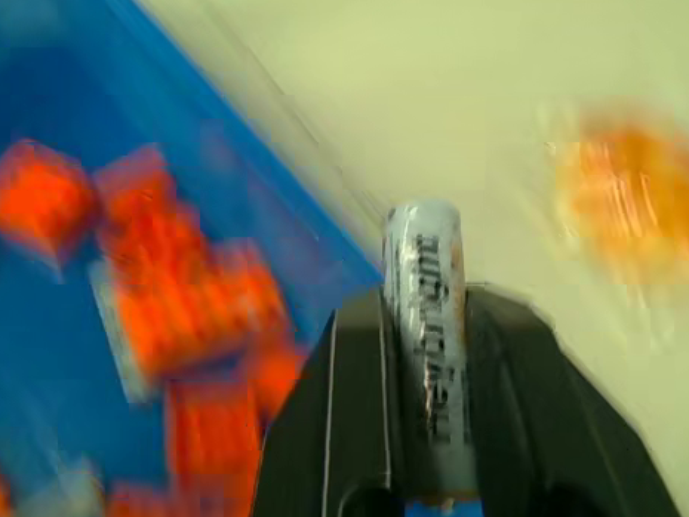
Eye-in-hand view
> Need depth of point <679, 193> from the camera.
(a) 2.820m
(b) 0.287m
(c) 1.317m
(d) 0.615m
b
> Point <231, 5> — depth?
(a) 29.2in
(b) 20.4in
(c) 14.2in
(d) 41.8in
c
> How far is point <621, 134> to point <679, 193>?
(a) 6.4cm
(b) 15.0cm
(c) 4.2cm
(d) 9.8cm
c
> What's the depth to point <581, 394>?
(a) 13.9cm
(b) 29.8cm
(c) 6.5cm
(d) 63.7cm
c
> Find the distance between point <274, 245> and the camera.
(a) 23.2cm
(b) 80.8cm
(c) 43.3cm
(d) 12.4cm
a
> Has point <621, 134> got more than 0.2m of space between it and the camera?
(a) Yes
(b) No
a
